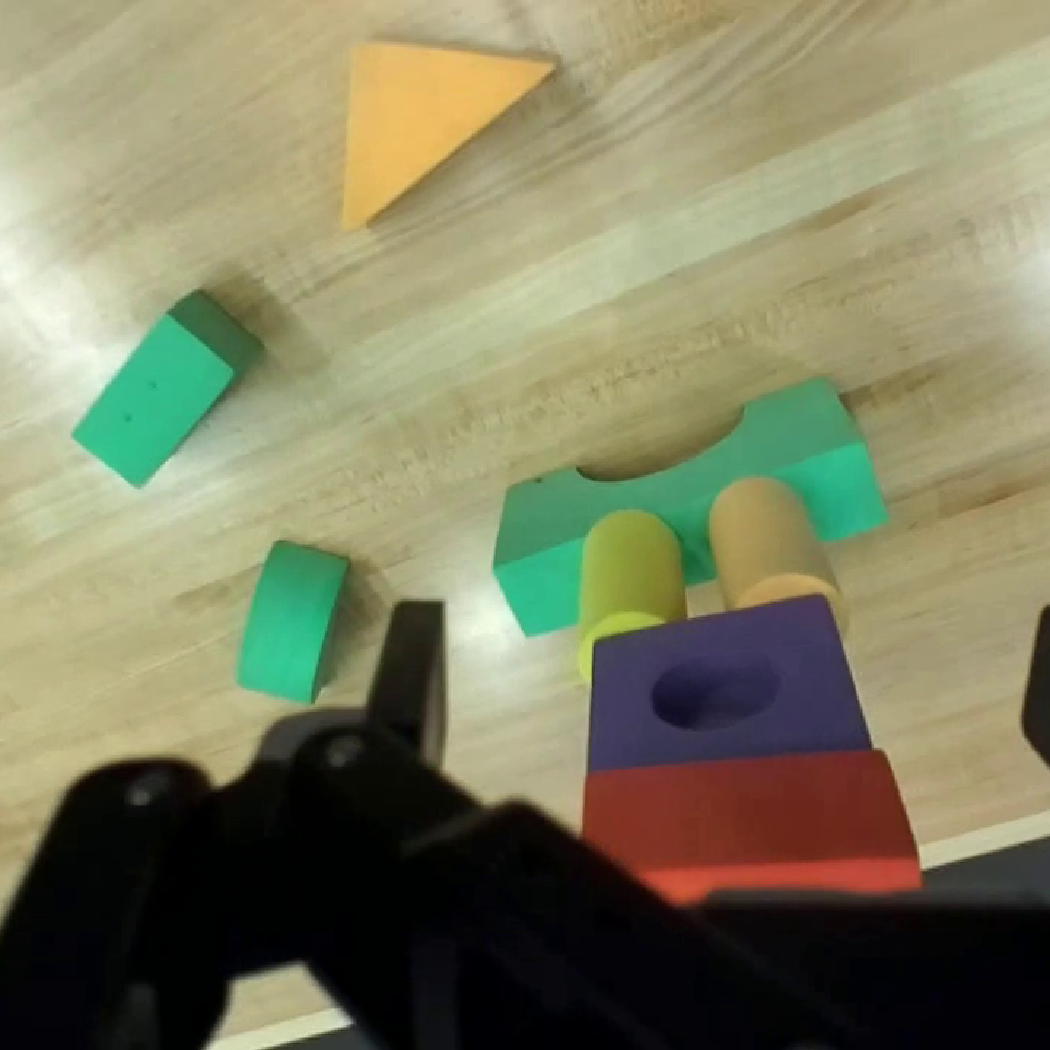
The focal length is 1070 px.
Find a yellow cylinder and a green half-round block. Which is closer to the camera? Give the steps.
Yellow cylinder: at (632, 595), depth ≈ 35.9 cm
Green half-round block: at (301, 578), depth ≈ 50.5 cm
Comparison: 35.9 < 50.5
Closer: yellow cylinder
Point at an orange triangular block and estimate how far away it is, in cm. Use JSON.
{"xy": [430, 92], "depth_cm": 38.6}
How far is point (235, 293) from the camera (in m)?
0.462
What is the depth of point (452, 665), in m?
0.546
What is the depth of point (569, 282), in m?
0.454
